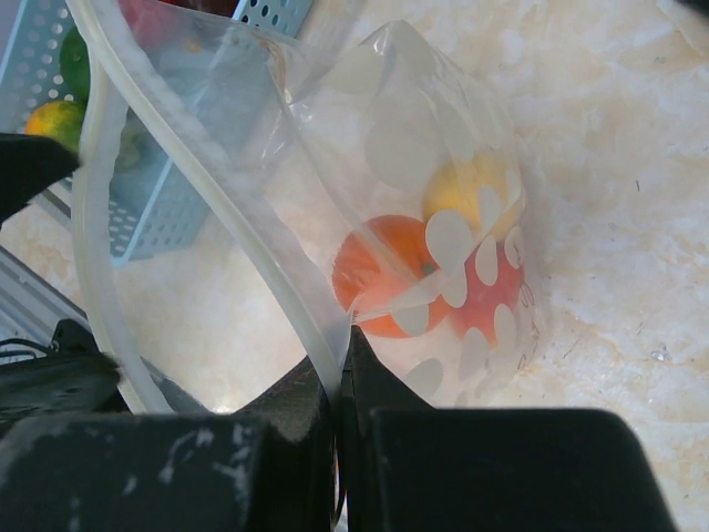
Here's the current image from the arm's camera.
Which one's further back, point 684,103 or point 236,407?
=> Point 236,407.
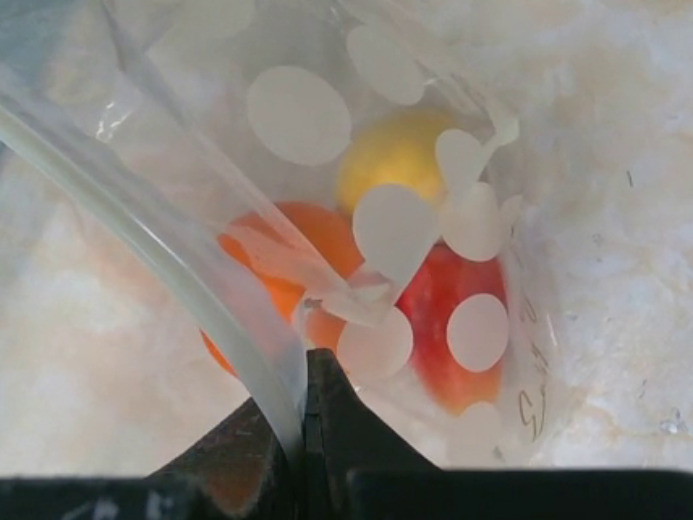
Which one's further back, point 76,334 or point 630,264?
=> Point 76,334.
